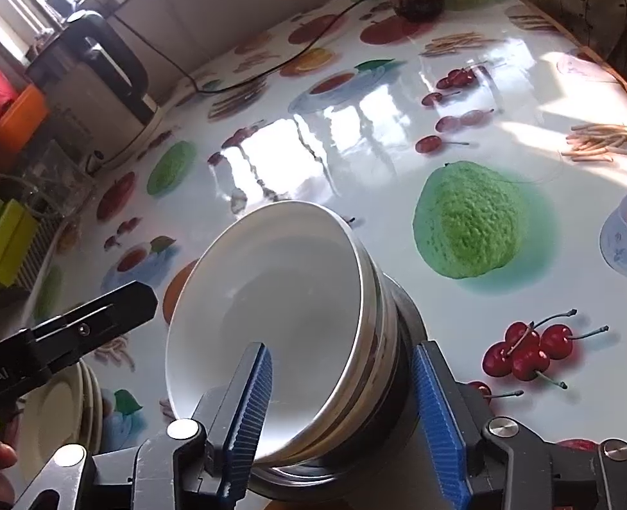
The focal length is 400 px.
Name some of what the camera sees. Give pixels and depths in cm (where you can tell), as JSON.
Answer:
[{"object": "cream plates", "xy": [57, 411], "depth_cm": 29.9}, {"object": "top white bowl", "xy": [269, 308], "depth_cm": 16.7}, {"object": "metal bowl", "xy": [403, 392]}]

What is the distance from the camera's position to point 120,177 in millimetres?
552

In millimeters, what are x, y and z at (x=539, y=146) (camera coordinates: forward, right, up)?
(231, 153, 75)

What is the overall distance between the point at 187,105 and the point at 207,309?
49.7cm

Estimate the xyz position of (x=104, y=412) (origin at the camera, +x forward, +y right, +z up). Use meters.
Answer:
(0.299, -0.190, -0.140)

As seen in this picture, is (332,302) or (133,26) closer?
(332,302)

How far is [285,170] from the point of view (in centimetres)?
34.9

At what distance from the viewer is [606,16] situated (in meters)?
0.340

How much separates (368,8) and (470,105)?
31.6 centimetres

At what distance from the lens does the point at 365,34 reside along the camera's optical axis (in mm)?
437

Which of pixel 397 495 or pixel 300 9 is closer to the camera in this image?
pixel 397 495

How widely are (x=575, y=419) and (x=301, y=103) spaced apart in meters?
0.381

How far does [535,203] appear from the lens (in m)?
0.213

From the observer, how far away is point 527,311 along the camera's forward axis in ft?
0.604

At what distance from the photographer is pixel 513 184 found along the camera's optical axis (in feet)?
0.746

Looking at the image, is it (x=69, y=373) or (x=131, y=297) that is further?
(x=69, y=373)

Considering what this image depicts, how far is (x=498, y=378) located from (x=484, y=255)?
7.3 centimetres

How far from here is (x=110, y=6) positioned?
0.564 meters
